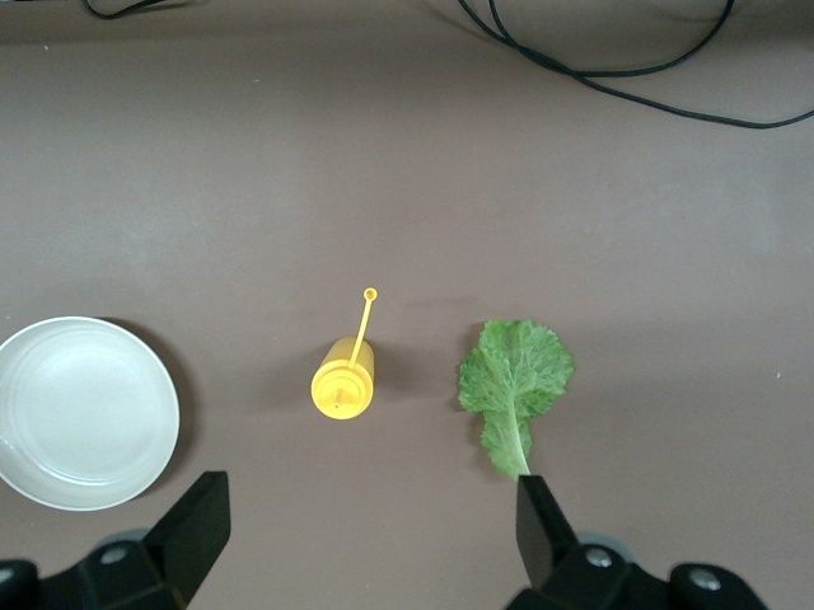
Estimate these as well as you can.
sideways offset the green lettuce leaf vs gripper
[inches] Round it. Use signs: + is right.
+5
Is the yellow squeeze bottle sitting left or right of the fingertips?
left
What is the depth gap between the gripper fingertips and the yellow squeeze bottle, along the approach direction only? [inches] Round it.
8
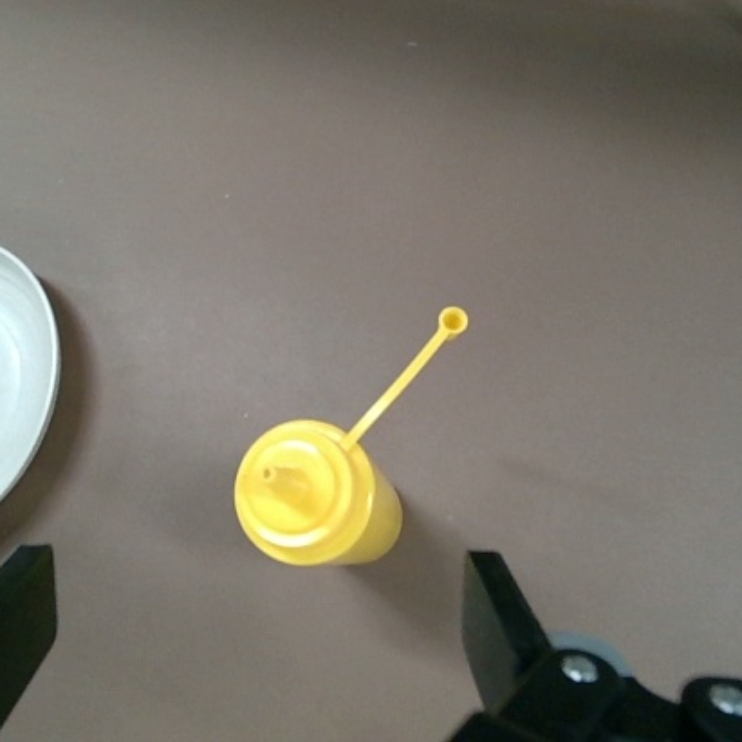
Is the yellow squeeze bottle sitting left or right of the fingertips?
right
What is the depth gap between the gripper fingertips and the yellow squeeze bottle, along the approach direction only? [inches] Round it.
2
